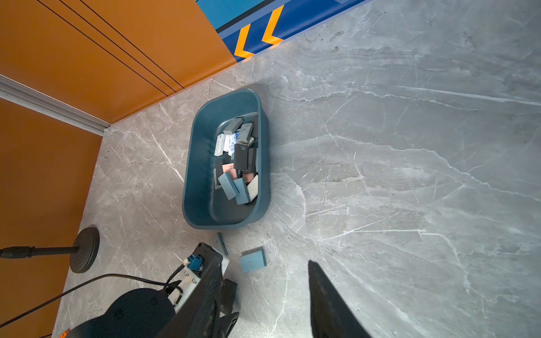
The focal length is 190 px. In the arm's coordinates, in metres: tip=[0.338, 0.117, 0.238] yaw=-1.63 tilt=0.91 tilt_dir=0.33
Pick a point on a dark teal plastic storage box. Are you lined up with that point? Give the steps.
Dark teal plastic storage box: at (197, 175)
Where the gripper would land, going straight down: (330, 252)
Offset right in the image ≈ -0.241 m
Offset up in the image ≈ 0.131 m
Image right, in the arm's axes = (cos(yaw), sin(yaw)) = (cos(-1.63), sin(-1.63)) = (-0.059, -0.998)
Image up, in the arm's axes = (-sin(yaw), cos(yaw)) = (0.998, -0.059)
Move = offset right × image right + offset up × image up = -0.241 × (-0.059, -0.998) + 0.131 × (0.998, -0.059) = (0.145, 0.233) m
Goal = tip + move = (0.338, 0.117) + (0.145, 0.233) = (0.483, 0.350) m
Length of the move = √(0.145² + 0.233²) = 0.274 m
Lined up (within 0.02 m)? 0.274 ≥ 0.02, so no
